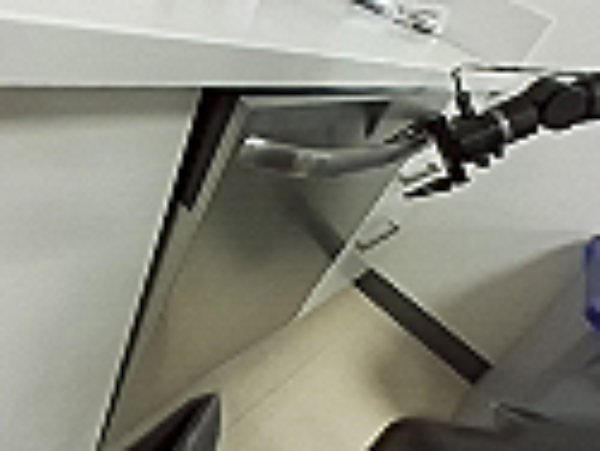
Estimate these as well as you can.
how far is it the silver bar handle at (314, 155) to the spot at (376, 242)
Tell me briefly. 0.86 m or so.
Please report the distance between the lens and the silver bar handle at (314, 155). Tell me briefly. 0.50 m, roughly.
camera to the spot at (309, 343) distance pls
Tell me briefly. It's roughly 1.34 m from the lens.
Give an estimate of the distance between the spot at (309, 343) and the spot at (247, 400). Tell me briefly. My estimate is 0.30 m.
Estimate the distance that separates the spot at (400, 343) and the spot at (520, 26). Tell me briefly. Around 1.02 m, point to point.
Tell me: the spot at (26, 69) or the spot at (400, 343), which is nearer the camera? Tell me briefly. That's the spot at (26, 69).
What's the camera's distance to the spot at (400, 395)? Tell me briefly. I'd say 1.33 m.
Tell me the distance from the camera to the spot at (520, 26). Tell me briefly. The spot at (520, 26) sits about 1.19 m away.
